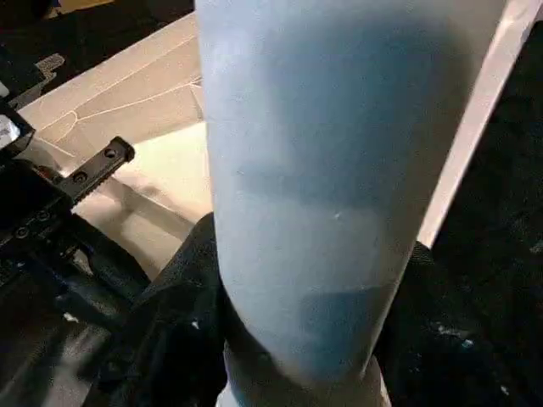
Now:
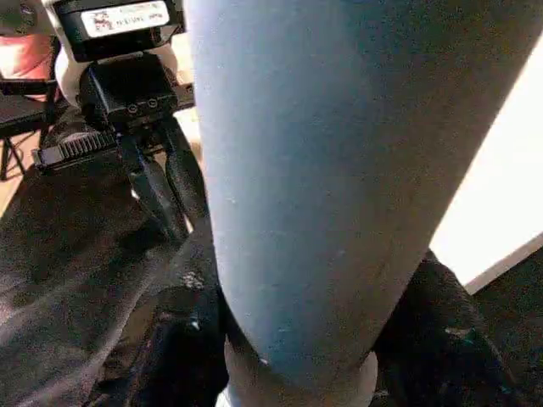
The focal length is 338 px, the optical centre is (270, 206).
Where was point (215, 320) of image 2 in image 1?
on the gripper
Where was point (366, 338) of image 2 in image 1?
on the gripper
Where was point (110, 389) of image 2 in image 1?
on the gripper
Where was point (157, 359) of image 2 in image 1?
on the gripper
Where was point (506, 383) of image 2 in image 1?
on the gripper
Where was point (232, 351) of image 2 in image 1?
on the gripper
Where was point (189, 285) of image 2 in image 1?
on the gripper
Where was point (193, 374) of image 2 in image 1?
on the gripper
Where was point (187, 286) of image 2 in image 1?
on the gripper
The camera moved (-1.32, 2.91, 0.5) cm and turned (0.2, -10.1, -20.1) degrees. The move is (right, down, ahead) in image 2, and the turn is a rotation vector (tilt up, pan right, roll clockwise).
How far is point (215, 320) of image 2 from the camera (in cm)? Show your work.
Match in image 1: it moves with the camera, so can't triangulate
Depth ≈ 7.0 cm
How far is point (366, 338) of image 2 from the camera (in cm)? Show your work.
Match in image 1: it moves with the camera, so can't triangulate
Depth ≈ 7.4 cm
